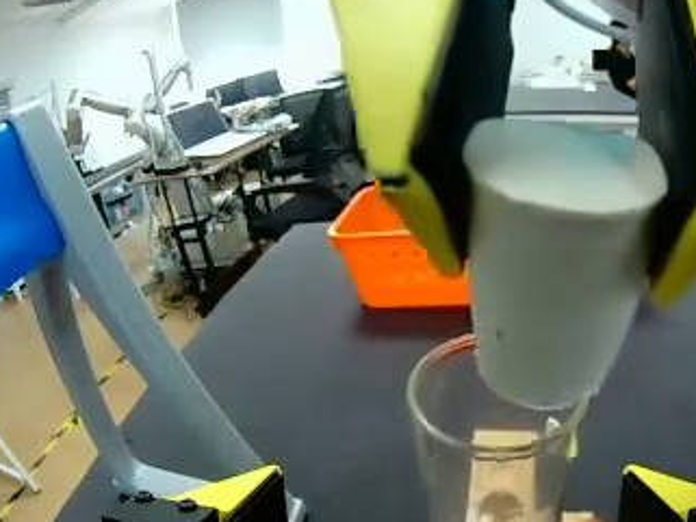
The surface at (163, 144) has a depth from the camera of 2575 millimetres.
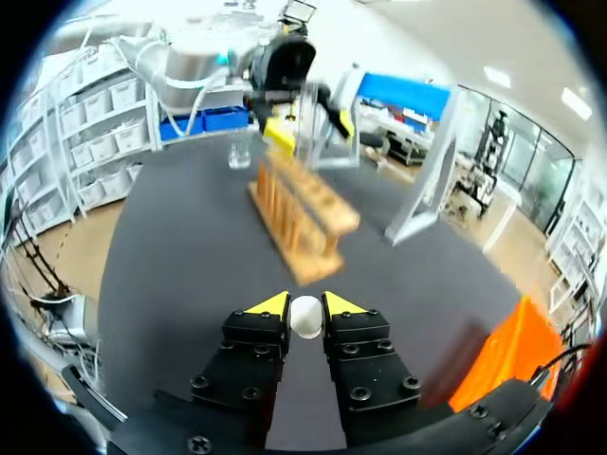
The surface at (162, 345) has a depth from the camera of 147 millimetres.
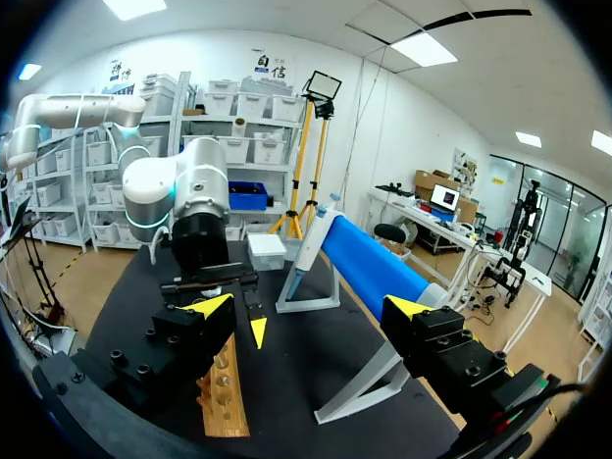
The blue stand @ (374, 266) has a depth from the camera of 237 millimetres.
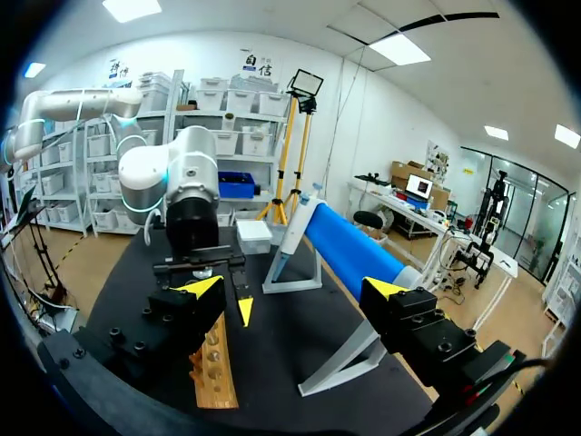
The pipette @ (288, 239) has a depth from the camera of 358 millimetres.
